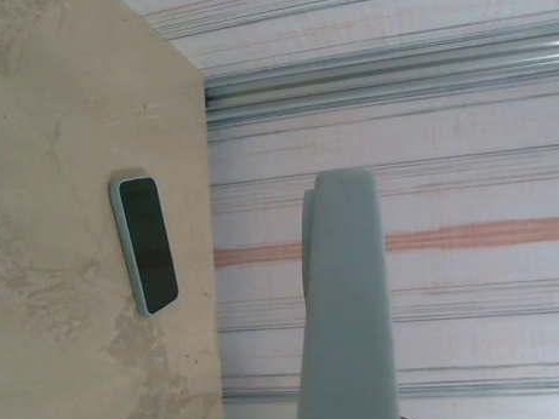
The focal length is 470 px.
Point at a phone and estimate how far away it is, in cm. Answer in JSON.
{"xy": [137, 207], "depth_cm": 50.5}
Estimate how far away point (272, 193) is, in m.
0.75
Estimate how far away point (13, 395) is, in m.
0.35
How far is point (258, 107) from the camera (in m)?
0.75
